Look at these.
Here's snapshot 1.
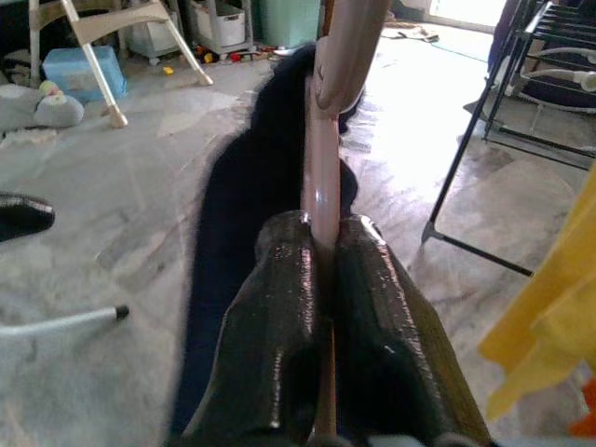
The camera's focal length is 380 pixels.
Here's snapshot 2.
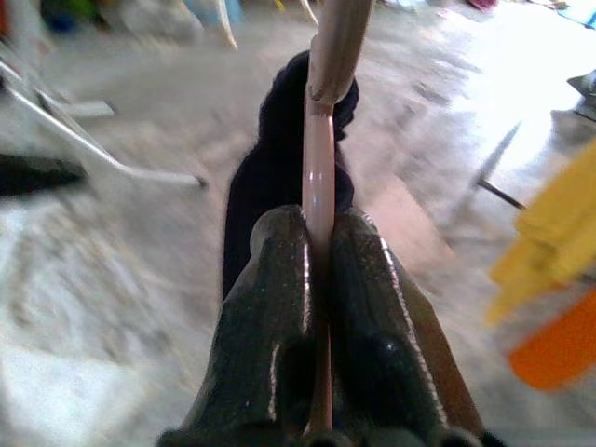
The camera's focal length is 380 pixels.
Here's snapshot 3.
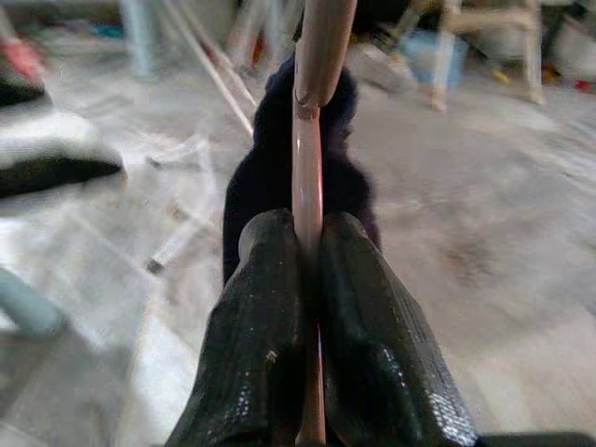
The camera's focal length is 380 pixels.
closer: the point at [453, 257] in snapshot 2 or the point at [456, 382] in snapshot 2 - the point at [456, 382] in snapshot 2
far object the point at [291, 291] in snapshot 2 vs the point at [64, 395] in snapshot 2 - the point at [64, 395] in snapshot 2
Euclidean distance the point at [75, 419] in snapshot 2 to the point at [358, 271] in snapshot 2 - 947 mm
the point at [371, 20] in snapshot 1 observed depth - 64 mm
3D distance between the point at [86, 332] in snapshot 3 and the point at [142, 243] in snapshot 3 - 294 mm
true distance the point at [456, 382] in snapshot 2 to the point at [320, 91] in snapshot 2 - 65 mm
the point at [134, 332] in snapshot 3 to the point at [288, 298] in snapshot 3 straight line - 956 mm
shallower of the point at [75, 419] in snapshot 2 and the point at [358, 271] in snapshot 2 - the point at [358, 271] in snapshot 2
